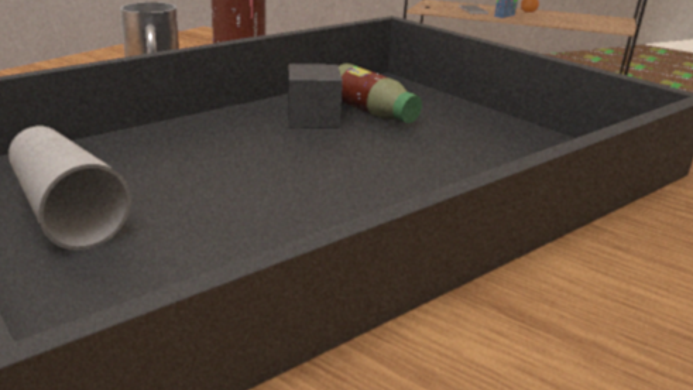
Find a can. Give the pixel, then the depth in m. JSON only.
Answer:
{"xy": [237, 10], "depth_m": 0.818}

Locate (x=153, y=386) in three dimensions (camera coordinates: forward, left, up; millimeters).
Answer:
(295, 92, -91)

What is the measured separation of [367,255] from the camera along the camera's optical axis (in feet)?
1.190

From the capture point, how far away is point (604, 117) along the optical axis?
66.1cm

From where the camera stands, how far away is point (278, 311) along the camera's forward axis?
33.2cm

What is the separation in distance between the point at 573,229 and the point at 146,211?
0.337 metres

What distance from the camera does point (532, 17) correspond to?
2484 millimetres

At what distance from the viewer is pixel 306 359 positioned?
0.364 meters

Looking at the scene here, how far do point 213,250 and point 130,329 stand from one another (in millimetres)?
183

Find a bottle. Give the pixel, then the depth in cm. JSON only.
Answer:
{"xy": [377, 95], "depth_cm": 68.8}

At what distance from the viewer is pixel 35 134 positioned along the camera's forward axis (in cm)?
48.0

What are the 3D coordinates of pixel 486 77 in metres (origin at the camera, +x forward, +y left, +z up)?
(0.755, -0.157, 0.135)

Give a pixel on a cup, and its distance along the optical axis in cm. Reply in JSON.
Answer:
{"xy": [76, 197], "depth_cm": 49.0}

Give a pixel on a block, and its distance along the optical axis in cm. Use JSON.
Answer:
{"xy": [314, 96], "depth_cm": 66.2}

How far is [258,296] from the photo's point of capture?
12.53 inches

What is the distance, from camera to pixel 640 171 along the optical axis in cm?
55.6

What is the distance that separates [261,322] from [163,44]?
1.684ft
